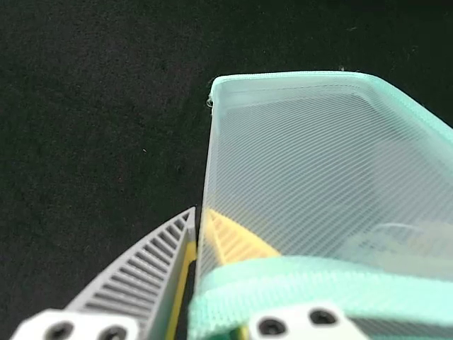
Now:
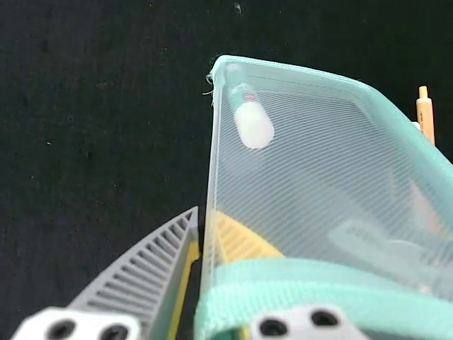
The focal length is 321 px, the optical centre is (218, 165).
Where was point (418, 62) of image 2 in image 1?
out of view
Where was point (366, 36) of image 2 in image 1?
out of view
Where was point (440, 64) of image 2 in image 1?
out of view
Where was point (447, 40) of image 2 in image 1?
out of view
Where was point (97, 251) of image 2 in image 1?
hidden
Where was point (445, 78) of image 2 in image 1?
out of view
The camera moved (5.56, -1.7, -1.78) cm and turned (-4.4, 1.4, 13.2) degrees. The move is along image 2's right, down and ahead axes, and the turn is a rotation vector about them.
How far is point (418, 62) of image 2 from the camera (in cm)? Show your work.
Match in image 1: out of view, so can't triangulate
Estimated depth: about 26.1 cm
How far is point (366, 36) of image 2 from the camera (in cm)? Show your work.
Match in image 1: out of view, so can't triangulate
Estimated depth: about 25.7 cm
